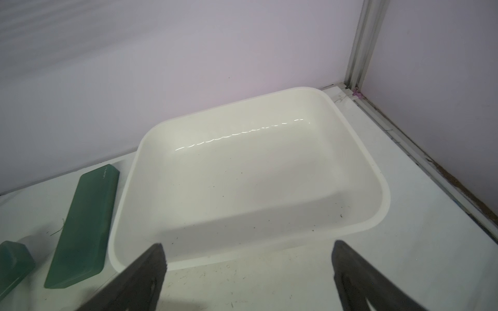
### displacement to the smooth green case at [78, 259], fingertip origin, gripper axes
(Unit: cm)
26.0 cm to the left, then 17.2 cm down, then 10.7 cm forward.

